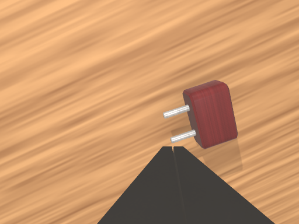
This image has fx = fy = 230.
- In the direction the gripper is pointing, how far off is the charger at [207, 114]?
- Approximately 0.041 meters.
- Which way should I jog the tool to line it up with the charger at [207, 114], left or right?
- Right.
